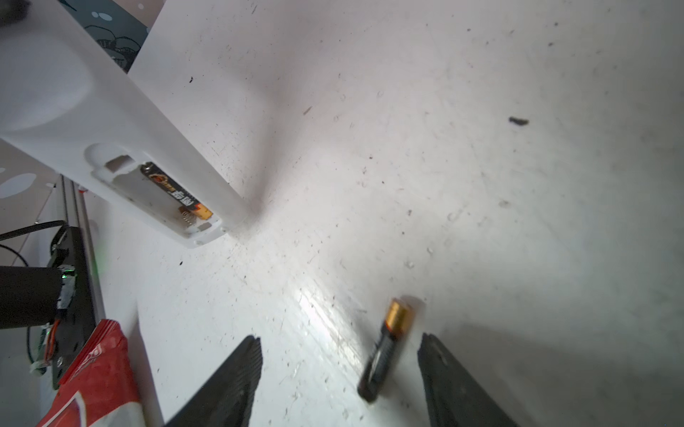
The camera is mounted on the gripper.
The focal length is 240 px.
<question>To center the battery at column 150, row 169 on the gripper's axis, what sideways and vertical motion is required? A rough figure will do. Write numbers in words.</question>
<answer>Left by ninety-three millimetres; up by fifty millimetres</answer>
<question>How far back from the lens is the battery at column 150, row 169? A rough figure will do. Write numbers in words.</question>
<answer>One hundred twenty millimetres</answer>
